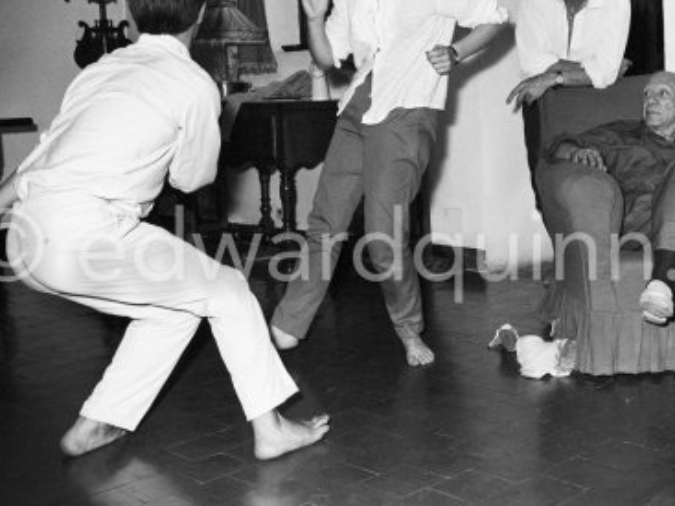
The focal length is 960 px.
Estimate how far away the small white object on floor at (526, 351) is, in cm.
342.6
